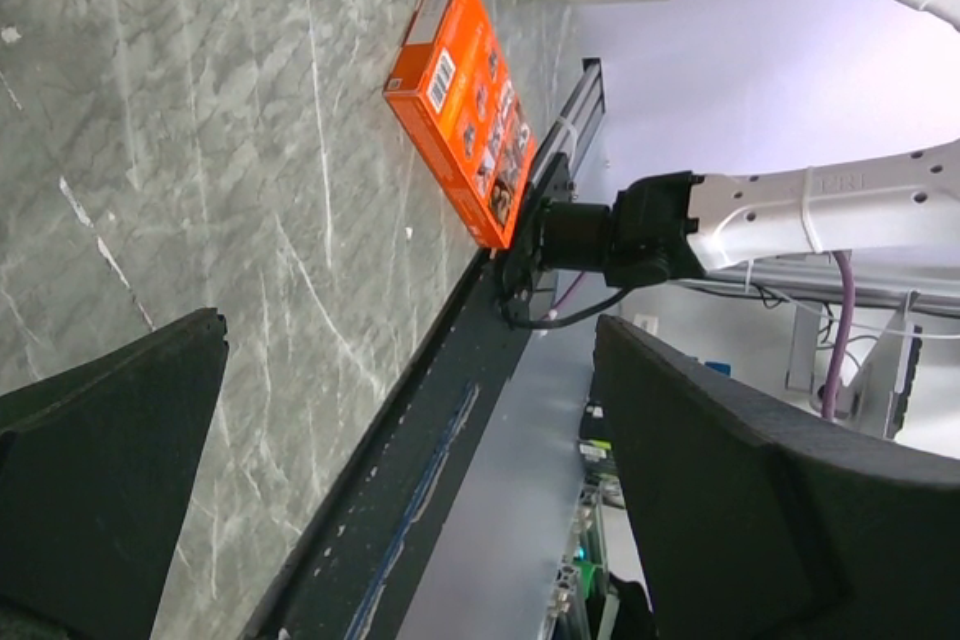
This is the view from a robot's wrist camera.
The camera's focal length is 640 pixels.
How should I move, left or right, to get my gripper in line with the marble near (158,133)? Left, as far as I can tell.
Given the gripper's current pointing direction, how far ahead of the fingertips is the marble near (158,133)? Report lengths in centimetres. 9.4 centimetres.
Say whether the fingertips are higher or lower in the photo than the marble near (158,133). The fingertips are lower in the photo.
